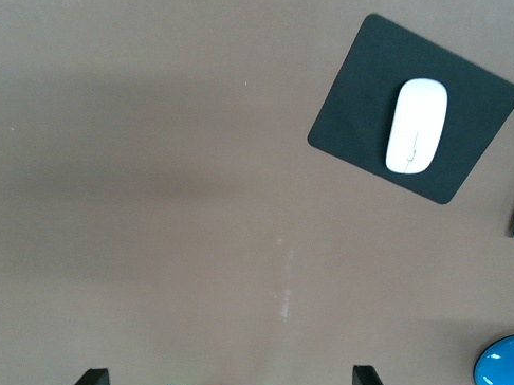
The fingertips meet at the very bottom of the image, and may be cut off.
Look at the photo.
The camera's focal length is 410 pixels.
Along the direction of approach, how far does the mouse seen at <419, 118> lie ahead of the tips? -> 32.9 cm
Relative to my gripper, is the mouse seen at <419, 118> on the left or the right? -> right
